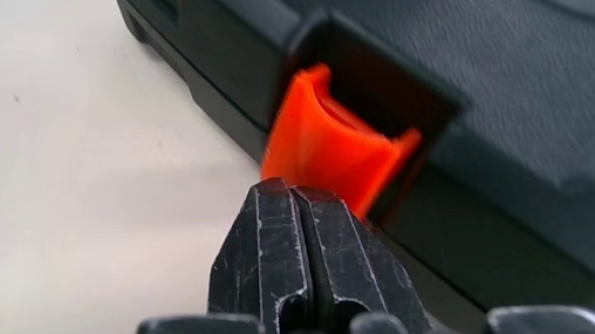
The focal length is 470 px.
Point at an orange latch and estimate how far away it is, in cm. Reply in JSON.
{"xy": [339, 144], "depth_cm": 9.6}
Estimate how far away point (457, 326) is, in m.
0.11
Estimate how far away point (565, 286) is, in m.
0.08
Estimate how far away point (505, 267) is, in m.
0.09
